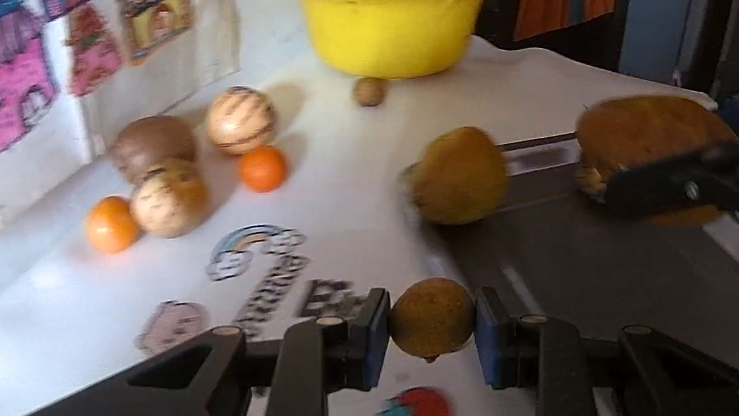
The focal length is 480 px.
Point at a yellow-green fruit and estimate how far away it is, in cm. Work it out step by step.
Location: (460, 179)
Endpoints: (414, 201), (502, 157)
Span in pixels = √((502 − 414)² + (201 − 157)²) = 98 px
Actual span ≈ 5.7 cm
Distance from the camera = focal length × actual span / span in pixels = 480 × 5.7 / 98 = 27.9 cm
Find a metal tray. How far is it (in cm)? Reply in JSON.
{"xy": [713, 286], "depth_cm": 23.7}
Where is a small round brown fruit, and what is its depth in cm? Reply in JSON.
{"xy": [371, 89], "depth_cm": 40.9}
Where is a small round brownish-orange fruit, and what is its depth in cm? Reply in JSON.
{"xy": [111, 231], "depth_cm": 22.9}
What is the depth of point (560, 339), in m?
0.091
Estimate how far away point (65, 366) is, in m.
0.169
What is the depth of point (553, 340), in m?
0.091
